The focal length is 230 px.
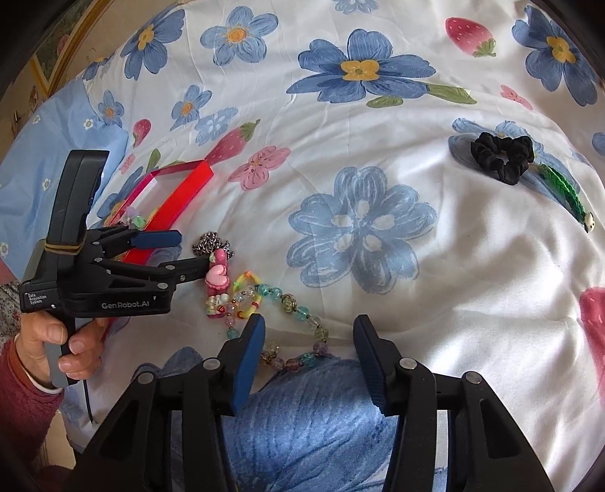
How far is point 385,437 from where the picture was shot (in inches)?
3.14

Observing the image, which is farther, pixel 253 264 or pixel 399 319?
pixel 253 264

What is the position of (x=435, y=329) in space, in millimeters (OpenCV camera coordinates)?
(58, 32, 91)

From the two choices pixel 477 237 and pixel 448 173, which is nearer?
pixel 477 237

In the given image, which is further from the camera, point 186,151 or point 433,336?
point 186,151

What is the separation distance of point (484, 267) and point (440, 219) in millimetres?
48

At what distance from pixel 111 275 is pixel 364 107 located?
33.5 centimetres

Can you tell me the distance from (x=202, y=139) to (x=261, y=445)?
517 mm

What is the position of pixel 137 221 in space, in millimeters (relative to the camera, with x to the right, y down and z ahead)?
(-241, -54, 264)

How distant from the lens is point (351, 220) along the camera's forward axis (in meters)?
0.17

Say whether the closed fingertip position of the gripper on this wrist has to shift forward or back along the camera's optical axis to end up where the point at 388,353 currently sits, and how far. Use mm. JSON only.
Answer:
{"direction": "back", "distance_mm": 47}

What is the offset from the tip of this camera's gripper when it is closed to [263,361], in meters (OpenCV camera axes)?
(-0.027, 0.023, -0.004)

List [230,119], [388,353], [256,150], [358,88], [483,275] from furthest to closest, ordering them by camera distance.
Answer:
[230,119]
[358,88]
[256,150]
[483,275]
[388,353]

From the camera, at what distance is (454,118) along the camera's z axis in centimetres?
21.0

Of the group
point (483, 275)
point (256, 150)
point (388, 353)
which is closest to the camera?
point (388, 353)

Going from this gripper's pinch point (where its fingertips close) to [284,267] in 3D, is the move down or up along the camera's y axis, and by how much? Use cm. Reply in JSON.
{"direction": "up", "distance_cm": 3.1}

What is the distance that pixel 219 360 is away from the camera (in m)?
0.08

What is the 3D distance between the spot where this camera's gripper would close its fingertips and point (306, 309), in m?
0.01

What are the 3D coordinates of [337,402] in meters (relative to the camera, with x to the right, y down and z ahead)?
(0.013, 0.060, 0.084)

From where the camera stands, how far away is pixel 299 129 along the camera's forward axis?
273mm

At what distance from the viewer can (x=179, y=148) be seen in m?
0.43

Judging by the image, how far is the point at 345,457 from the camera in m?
0.08

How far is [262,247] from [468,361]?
16.2cm

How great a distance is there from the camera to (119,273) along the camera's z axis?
126 mm

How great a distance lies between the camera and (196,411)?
0.169 feet

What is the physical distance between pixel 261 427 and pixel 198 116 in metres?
0.60

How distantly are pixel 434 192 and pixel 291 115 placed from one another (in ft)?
0.84
